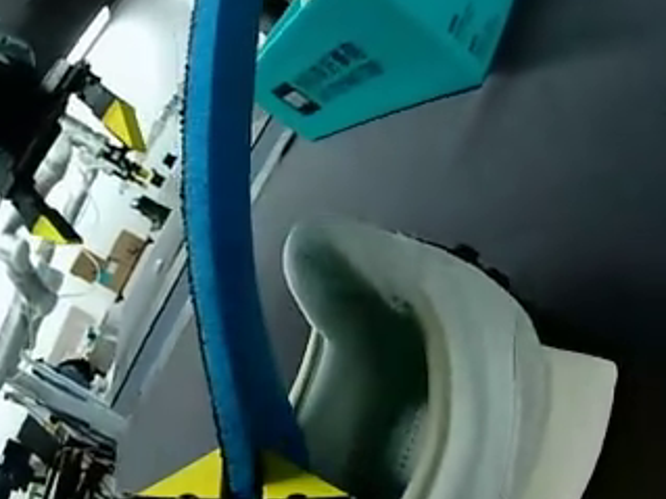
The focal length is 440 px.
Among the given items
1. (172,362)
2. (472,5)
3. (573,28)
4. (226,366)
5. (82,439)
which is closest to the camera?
(226,366)

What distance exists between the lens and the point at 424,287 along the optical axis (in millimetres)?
121

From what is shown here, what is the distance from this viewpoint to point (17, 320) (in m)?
1.411

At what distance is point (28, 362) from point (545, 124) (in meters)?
2.035

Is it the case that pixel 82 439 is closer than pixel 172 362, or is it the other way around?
pixel 172 362

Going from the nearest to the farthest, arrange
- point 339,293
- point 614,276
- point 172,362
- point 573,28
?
point 339,293 → point 614,276 → point 573,28 → point 172,362

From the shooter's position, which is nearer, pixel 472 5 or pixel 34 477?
pixel 472 5

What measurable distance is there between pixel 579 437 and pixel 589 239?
0.311 feet

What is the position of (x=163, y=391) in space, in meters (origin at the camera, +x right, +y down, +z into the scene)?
(-0.269, 0.230, 0.644)

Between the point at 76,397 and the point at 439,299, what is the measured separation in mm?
2178

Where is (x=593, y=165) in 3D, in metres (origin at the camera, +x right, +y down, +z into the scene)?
(0.134, -0.044, 0.191)

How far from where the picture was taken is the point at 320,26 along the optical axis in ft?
1.138

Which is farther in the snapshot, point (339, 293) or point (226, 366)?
point (339, 293)

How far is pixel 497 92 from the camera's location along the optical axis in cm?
29.3

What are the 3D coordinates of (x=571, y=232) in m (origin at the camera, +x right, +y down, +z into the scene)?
(0.115, -0.010, 0.188)

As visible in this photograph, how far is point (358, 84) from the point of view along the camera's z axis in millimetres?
417

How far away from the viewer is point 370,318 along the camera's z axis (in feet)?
0.447

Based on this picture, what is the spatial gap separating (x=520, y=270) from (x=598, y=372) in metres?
0.084

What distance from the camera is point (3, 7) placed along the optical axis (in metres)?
2.980

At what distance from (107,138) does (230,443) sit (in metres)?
1.607

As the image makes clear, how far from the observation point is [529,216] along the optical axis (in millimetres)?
217

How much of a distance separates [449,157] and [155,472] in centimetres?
49.9

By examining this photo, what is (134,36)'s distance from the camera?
411.1 centimetres
